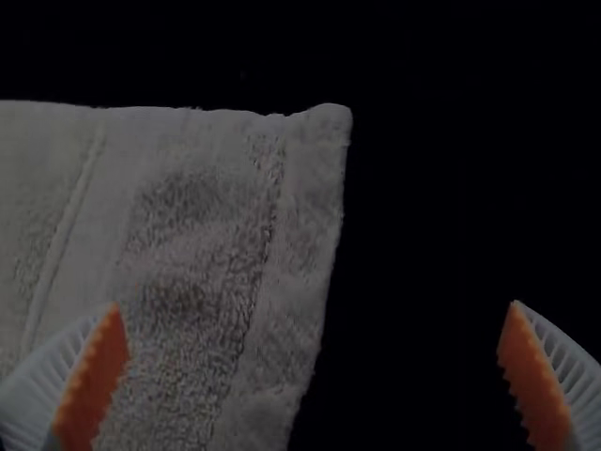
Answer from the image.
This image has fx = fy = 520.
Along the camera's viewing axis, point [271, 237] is 13.2 cm out.
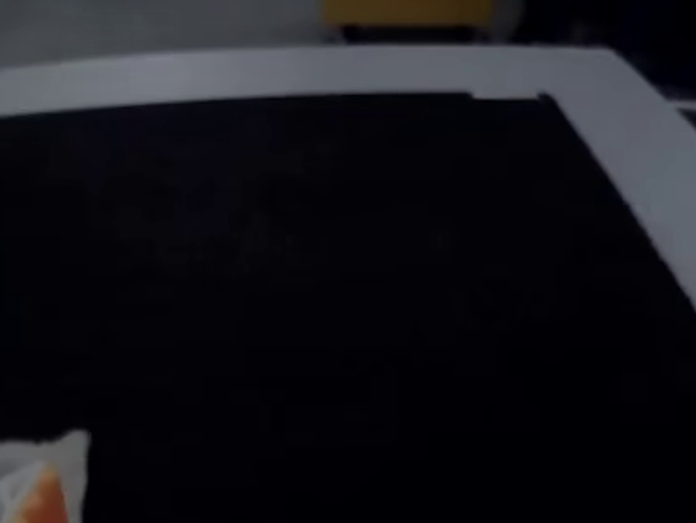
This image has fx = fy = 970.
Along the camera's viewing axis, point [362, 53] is 105.9 cm out.
